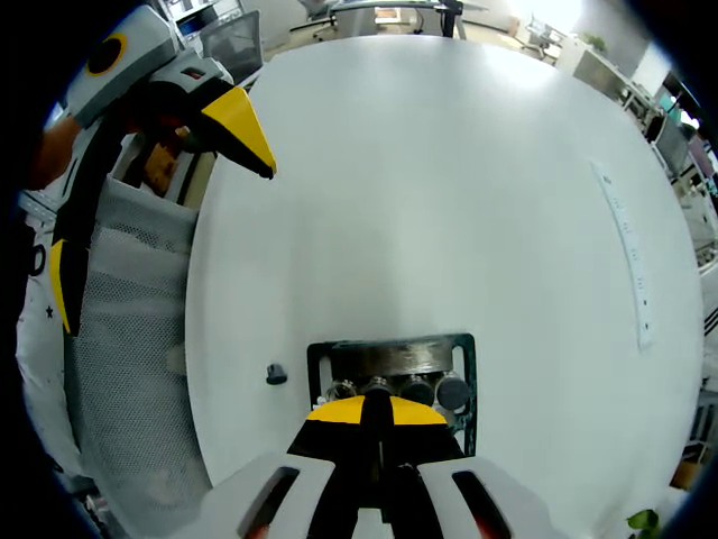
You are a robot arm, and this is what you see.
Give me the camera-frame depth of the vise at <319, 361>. Roughly 7.3 inches.
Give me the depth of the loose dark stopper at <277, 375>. Roughly 6.9 inches.
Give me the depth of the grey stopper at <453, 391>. Roughly 4.6 inches.
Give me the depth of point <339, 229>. Roughly 8.3 inches.
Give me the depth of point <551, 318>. Roughly 7.1 inches.
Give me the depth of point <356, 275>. Roughly 7.9 inches.
